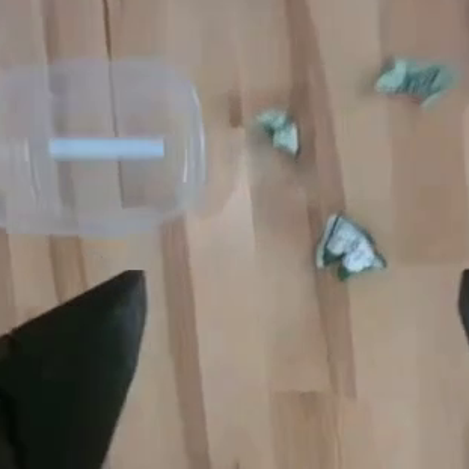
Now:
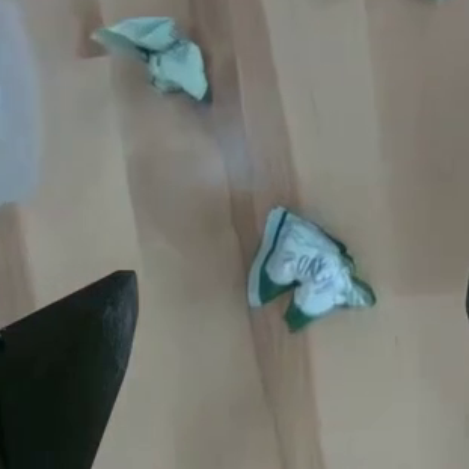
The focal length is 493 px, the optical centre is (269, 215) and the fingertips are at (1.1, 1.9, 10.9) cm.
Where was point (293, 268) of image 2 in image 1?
[343, 246]
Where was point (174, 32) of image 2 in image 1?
[285, 119]
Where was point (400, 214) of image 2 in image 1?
[402, 219]
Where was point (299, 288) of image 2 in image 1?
[345, 256]
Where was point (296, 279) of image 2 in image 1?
[343, 251]
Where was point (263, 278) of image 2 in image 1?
[325, 251]
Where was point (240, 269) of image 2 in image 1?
[311, 247]
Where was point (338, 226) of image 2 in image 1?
[367, 224]
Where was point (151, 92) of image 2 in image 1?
[268, 149]
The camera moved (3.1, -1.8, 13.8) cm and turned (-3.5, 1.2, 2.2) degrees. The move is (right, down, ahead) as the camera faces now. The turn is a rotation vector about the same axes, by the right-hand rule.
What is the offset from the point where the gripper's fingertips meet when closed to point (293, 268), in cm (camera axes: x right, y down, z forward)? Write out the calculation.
Match in image 1: (343, 246)
Lens distortion: small
Without the rotation = (343, 246) rotated by (3.5, -1.2, -2.2) degrees = (333, 213)
Disparity in y = 213 - 268 = -55 px
Pixels from centre = 213 - 215 = -2 px
Depth = (focal length * move down - pixels from centre * move ahead) / disparity = (493 * (-1.8) - (-2) * 13.8) / (-55) = (-887.4 - (-27.6)) / (-55) = -859.8 / (-55) = 15.6 cm
Right of the camera = (x - centre x) * depth / focal length = (293 - 269) * 15.6 / 493 = 0.8 cm
Down from the camera = (y - centre y) * depth / focal length = (268 - 215) * 15.6 / 493 = 1.7 cm
Offset = (right, down, depth) - fingertips = (0.8, 1.7, 15.6) - (1.1, 1.9, 10.9) = (-0.3, -0.2, 4.7) cm
Would closing now pinch that exact spot? no
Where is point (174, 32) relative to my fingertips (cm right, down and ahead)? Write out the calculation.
Match in image 1: (285, 119)
Lens distortion: small
Without the rotation = (285, 119) rotated by (3.5, -1.2, -2.2) degrees = (270, 87)
Disparity in x = 270 - 174 = 96 px
Pixels from centre = 270 - 269 = 1 px
Depth = (focal length * move right - pixels from centre * move ahead) / disparity = (493 * 3.1 - 1 * 13.8) / 96 = (1528.3 - 13.8) / 96 = 1514.5 / 96 = 15.8 cm
Right of the camera = (x - centre x) * depth / focal length = (174 - 269) * 15.8 / 493 = -3.0 cm
Down from the camera = (y - centre y) * depth / focal length = (32 - 215) * 15.8 / 493 = -5.9 cm
Offset = (right, down, depth) - fingertips = (-3.0, -5.9, 15.8) - (1.1, 1.9, 10.9) = (-4.1, -7.8, 4.9) cm
Would closing now pinch that exact spot? no
